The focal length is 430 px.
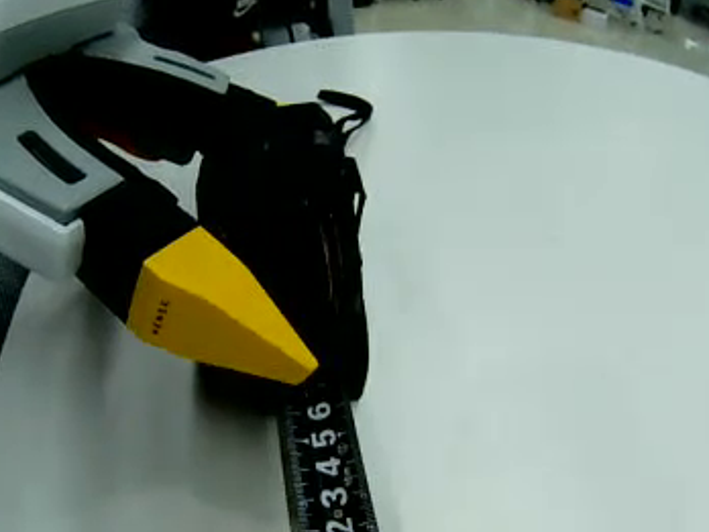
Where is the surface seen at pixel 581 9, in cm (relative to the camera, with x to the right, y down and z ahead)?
(190.8, -232.8, 288.0)

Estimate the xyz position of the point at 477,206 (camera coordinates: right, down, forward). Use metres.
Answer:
(0.064, -0.032, 0.219)

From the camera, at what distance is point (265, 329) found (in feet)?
0.358

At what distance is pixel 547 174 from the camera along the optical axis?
0.239 meters

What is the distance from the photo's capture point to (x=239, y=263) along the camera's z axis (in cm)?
11.4

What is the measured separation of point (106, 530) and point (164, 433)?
0.046 m

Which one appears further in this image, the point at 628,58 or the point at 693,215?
the point at 628,58

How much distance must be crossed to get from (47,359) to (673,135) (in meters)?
0.479

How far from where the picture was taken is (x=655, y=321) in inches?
6.44

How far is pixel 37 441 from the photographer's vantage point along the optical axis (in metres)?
0.142

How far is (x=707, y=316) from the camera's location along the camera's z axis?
0.164 metres

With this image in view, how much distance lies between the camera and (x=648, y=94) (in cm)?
36.0

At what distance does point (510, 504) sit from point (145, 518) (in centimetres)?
12.8

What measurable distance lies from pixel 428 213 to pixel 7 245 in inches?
7.24

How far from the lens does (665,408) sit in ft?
0.443

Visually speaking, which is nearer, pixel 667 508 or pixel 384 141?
pixel 667 508

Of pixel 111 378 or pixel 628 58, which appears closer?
pixel 111 378

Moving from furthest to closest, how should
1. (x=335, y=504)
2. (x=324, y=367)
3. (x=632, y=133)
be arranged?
1. (x=632, y=133)
2. (x=324, y=367)
3. (x=335, y=504)

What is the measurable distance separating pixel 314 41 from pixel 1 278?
0.397 meters

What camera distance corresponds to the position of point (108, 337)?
0.181m

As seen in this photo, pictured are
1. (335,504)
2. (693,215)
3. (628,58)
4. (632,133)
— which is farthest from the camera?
(628,58)

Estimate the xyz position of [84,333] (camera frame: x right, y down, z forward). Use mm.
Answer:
(-135, 28, 184)

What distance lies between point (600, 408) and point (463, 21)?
3181 mm
